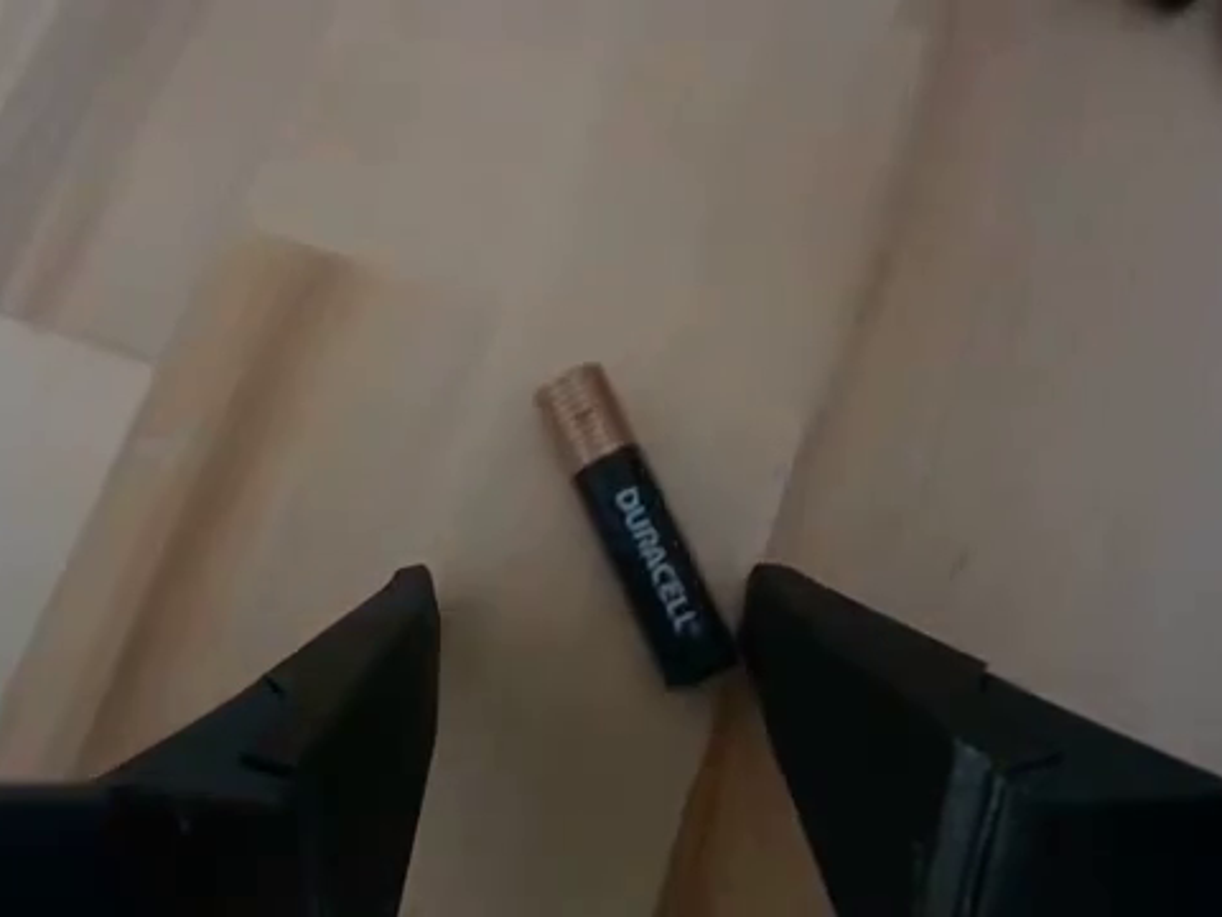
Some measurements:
the lone battery z-depth:
107 mm
